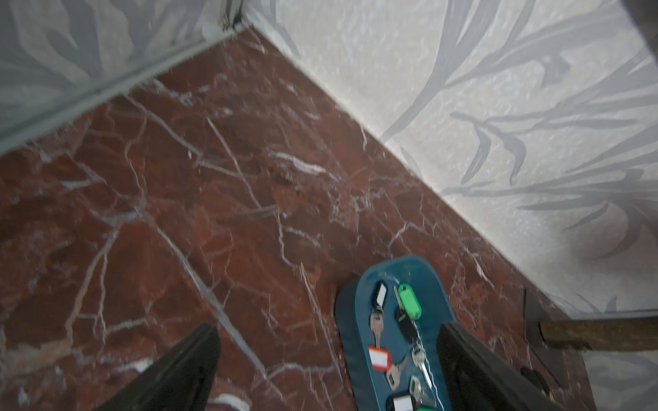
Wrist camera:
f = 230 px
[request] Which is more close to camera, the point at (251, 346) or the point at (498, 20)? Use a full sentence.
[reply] When the point at (251, 346) and the point at (498, 20) are compared by distance to the camera, the closer is the point at (251, 346).
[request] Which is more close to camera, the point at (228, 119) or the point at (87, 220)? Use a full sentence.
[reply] When the point at (228, 119) and the point at (87, 220) are compared by distance to the camera, the closer is the point at (87, 220).
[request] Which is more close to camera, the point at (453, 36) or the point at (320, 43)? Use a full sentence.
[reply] When the point at (453, 36) and the point at (320, 43) are compared by distance to the camera, the closer is the point at (453, 36).
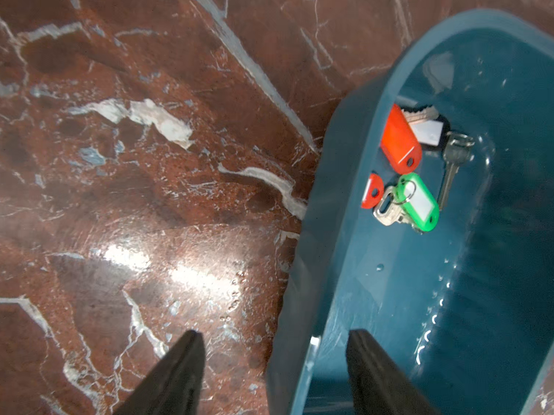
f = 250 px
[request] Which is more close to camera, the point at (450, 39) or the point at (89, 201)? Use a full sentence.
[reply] When the point at (450, 39) and the point at (89, 201) are compared by distance to the camera, the closer is the point at (450, 39).
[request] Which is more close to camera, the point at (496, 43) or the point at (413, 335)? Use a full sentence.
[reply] When the point at (496, 43) and the point at (413, 335) are compared by distance to the camera, the closer is the point at (496, 43).
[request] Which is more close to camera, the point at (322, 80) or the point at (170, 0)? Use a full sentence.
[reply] When the point at (322, 80) and the point at (170, 0) are compared by distance to the camera, the closer is the point at (170, 0).
